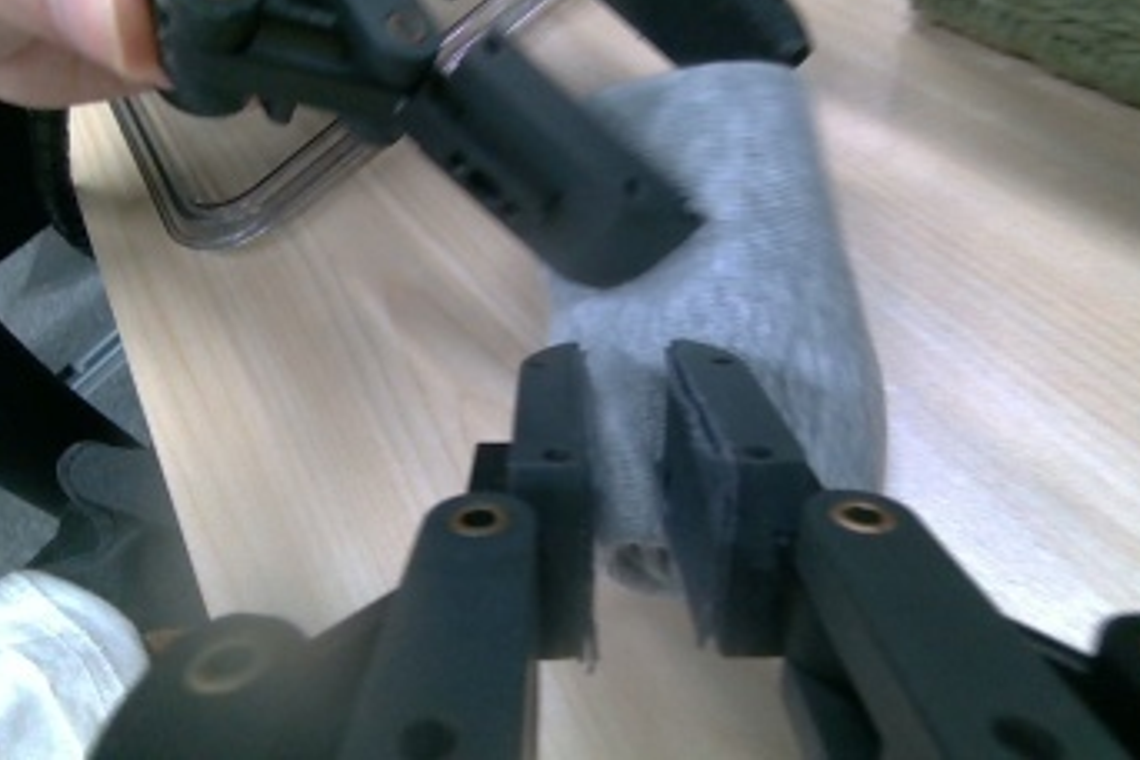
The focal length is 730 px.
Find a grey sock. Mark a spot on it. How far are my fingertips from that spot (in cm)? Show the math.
Where the fingertips would meet: pixel (619, 399), depth ~ 11.2 cm
Grey sock: pixel (751, 291), depth ~ 8.9 cm
Forward = object depth - fingertip depth = 8.9 - 11.2 = -2.3 cm
Right of the fingertips ~ 1.4 cm
Down from the fingertips ~ -1.5 cm
Distance = sqrt(forward**2 + right**2 + down**2) = sqrt((-2.3)**2 + 1.4**2 + (-1.5)**2) = 3.1 cm
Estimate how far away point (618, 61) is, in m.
0.188
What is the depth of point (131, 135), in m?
0.247
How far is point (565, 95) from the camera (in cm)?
10.1
